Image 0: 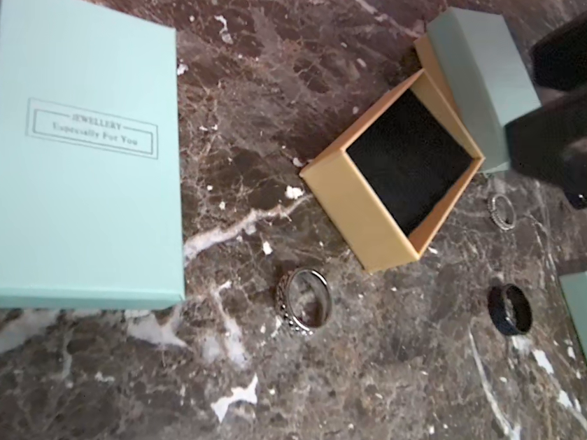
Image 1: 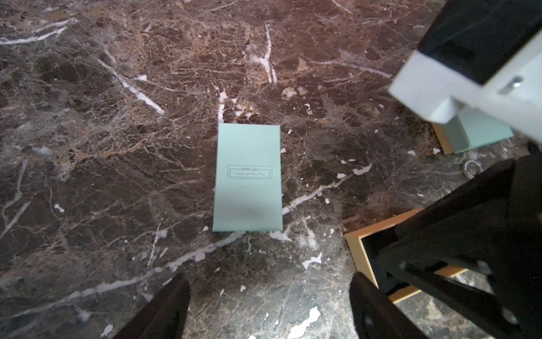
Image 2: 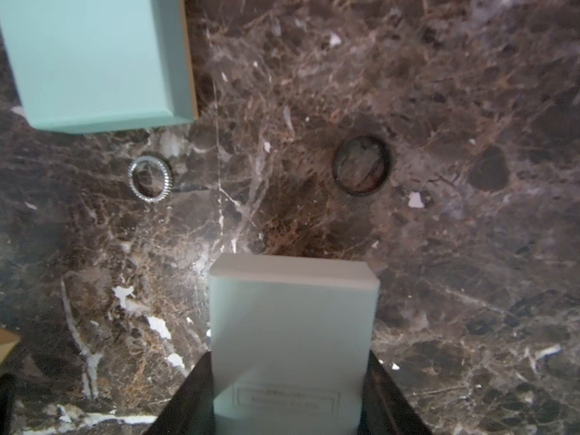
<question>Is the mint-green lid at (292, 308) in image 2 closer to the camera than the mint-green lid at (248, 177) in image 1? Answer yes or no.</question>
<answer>yes</answer>
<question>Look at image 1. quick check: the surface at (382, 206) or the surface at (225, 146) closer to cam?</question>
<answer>the surface at (225, 146)</answer>
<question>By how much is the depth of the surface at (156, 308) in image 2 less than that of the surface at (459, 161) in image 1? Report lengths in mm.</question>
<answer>91 mm</answer>
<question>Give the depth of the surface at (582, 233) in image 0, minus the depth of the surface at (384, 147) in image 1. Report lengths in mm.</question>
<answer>121 mm</answer>
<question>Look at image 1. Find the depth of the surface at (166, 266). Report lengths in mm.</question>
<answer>about 162 mm</answer>
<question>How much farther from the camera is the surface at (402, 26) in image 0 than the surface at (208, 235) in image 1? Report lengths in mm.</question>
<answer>107 mm</answer>
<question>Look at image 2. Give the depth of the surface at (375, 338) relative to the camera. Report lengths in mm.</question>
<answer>about 122 mm</answer>
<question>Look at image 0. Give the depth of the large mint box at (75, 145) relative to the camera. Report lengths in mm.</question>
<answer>about 112 mm</answer>
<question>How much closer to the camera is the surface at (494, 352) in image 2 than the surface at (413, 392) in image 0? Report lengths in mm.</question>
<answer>81 mm</answer>
